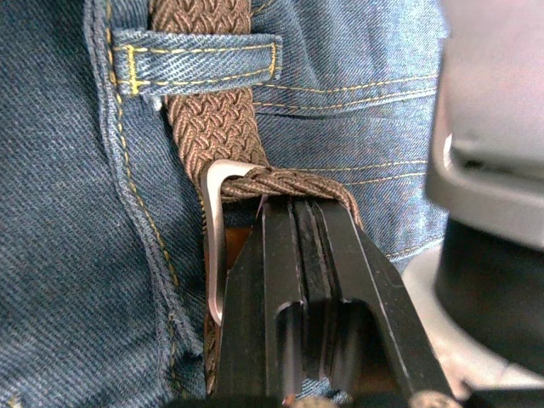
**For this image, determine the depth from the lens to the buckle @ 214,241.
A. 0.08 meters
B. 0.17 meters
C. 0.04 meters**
A. 0.08 meters

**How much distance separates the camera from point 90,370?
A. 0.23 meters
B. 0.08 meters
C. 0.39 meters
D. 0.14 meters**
B. 0.08 meters

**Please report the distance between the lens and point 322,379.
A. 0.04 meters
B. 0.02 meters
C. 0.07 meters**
C. 0.07 meters

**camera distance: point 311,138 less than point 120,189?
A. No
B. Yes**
A. No

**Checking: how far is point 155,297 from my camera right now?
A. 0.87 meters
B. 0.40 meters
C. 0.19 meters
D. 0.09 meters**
D. 0.09 meters

